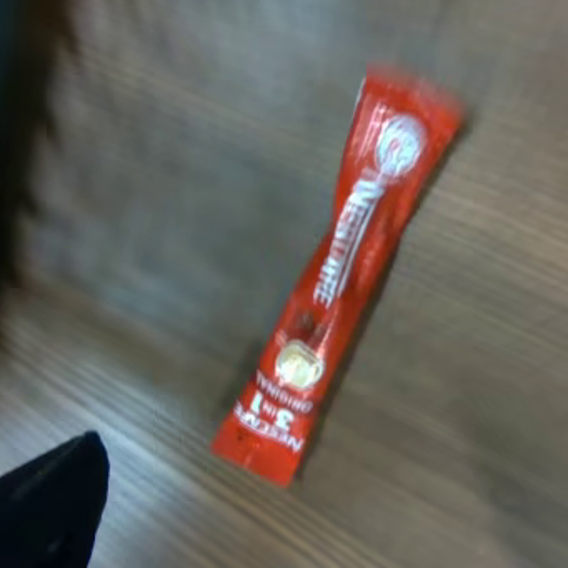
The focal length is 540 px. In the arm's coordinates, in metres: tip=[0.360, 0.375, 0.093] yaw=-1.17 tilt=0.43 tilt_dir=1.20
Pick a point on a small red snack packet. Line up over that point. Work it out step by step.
Small red snack packet: pixel (405, 124)
Spot straight below the gripper: (451, 331)
Gap right in the image ~ -0.014 m
Gap up in the image ~ 0.069 m
Image right, in the arm's axes = (cos(yaw), sin(yaw)) = (cos(-1.17), sin(-1.17)) = (0.390, -0.921)
Image up, in the arm's axes = (-sin(yaw), cos(yaw)) = (0.921, 0.390)
Move = gap right * image right + gap up * image up = -0.014 * (0.390, -0.921) + 0.069 * (0.921, 0.390) = (0.058, 0.040) m
Target = tip + move = (0.360, 0.375) + (0.058, 0.040) = (0.418, 0.415) m
Length of the move = sqrt(0.058**2 + 0.040**2) = 0.070 m
Lined up already (within 0.02 m)? 0.070 >= 0.02, so no
